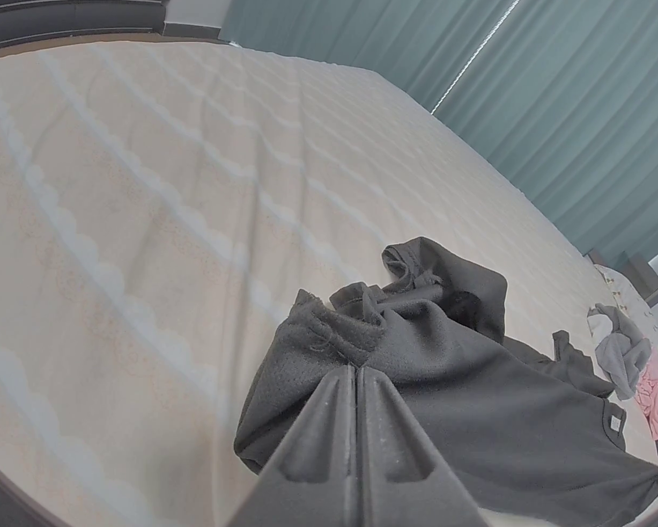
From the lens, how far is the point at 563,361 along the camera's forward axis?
0.321m

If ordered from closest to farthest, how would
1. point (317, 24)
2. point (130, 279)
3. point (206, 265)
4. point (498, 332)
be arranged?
point (130, 279) < point (206, 265) < point (498, 332) < point (317, 24)

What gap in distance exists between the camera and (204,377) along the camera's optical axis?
144 millimetres

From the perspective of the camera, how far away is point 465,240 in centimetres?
40.1

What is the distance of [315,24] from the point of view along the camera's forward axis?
131.0cm

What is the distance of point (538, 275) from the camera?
49.3 centimetres

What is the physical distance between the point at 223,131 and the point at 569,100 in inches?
63.42

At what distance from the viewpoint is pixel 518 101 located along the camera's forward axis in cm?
107.0

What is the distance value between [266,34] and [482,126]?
4.902ft

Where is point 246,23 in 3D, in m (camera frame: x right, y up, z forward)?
(-0.614, 1.614, 1.472)

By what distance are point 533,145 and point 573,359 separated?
1.323 metres

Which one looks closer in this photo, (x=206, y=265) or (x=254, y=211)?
(x=206, y=265)

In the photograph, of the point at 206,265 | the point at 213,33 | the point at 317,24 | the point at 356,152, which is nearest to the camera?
the point at 206,265

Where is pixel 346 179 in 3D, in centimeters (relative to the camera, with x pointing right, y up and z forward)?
(2.1, 10.5, 33.8)

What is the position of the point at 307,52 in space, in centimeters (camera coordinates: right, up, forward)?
(-16.0, 128.8, 142.8)

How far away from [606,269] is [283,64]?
165.0 cm

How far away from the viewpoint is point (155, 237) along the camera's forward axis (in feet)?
0.571

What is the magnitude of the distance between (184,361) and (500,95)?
63.79 inches

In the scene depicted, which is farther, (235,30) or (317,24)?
(235,30)

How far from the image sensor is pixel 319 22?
1289 millimetres

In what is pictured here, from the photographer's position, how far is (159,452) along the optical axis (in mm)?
111

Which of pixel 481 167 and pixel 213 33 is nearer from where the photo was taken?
pixel 481 167

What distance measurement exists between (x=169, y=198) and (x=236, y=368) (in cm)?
13.6
